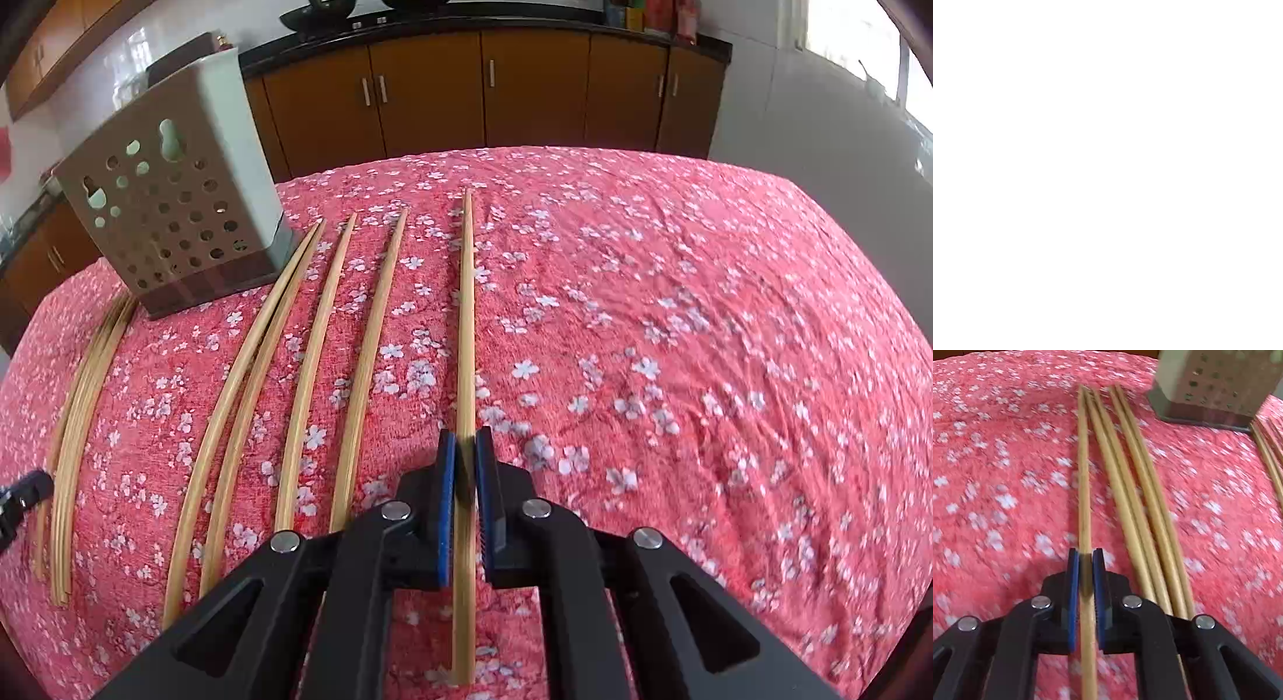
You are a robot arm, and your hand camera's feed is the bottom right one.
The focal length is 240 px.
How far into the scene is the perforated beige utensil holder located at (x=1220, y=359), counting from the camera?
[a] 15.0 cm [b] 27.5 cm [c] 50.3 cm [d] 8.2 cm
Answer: a
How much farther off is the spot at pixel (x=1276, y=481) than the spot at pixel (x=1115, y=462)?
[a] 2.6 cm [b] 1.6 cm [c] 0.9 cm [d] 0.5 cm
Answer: a
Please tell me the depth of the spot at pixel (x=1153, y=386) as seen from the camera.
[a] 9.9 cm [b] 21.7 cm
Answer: b
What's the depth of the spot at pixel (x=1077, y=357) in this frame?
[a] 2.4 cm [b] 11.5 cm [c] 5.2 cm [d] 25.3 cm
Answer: d
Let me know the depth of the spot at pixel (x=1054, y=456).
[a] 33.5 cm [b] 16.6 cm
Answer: b
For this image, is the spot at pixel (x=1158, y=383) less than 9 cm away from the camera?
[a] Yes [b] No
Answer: b
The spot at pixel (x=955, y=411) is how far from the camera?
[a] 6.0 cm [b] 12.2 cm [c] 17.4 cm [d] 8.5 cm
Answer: c
